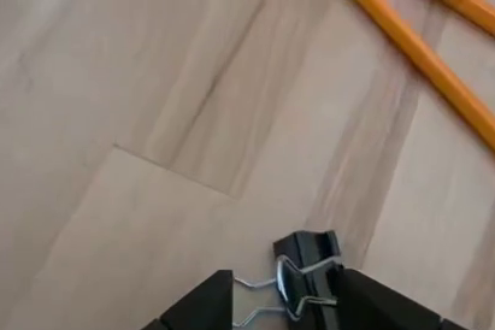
1. the black binder clip at pixel (305,295) relative to the jaws, all three axes please
0.3 inches right / 0.3 inches down / 0.2 inches forward
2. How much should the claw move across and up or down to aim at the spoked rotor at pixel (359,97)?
No spoked rotor in view, so I can't say.
